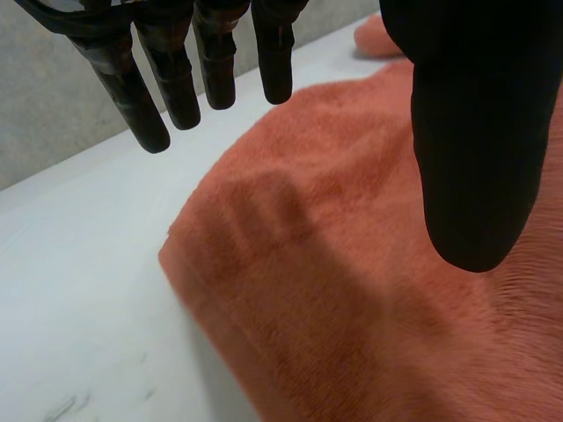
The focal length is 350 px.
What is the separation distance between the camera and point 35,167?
2.056ft

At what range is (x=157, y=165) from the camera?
469 mm

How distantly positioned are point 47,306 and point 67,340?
0.061 m

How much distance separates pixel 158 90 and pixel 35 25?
0.202m

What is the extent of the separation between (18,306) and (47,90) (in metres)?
0.432

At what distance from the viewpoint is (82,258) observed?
1.137 feet

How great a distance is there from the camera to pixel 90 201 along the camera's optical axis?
0.451 m

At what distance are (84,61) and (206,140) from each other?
0.303 metres

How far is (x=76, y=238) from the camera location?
38.2 cm

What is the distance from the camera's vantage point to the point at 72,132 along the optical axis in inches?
24.68

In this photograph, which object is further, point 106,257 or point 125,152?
point 125,152

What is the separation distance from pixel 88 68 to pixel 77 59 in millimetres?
19

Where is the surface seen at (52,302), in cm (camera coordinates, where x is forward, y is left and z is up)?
(30.3, 20.4, -7.9)

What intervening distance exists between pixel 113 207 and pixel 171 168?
8.5 cm

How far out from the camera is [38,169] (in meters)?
0.629

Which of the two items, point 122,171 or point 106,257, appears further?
point 122,171

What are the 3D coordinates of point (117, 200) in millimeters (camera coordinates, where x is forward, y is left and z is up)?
(425, 204, 17)

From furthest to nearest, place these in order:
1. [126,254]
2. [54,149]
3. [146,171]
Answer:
[54,149] > [146,171] > [126,254]

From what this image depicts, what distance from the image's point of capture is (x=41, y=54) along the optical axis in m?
0.563

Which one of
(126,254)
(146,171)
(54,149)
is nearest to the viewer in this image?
(126,254)

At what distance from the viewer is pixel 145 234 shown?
1.117ft

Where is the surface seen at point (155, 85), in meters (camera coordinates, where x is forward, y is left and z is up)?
(0.643, 0.238, 0.240)

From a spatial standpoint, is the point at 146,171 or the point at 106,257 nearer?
the point at 106,257
